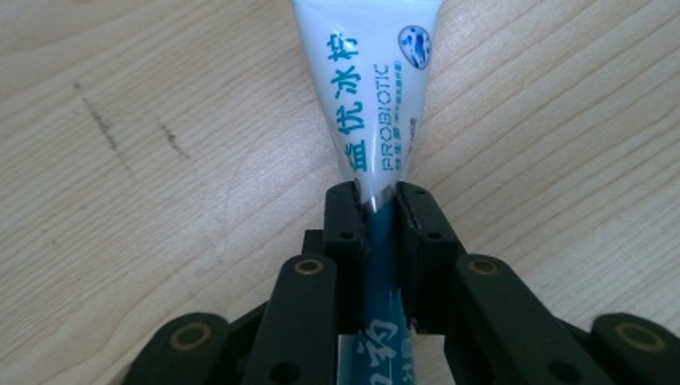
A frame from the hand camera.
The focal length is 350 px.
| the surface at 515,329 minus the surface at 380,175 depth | -0.04 meters. |
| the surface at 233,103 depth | 0.13 meters. |
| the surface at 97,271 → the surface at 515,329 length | 0.15 meters. |
